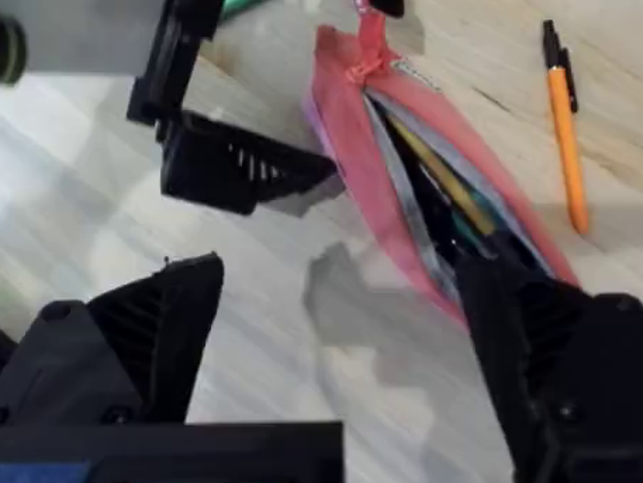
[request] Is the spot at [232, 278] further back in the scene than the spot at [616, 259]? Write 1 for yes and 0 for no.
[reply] 1
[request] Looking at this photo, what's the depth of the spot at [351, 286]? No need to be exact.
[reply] 383mm
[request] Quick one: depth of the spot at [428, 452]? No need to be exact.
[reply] 376mm
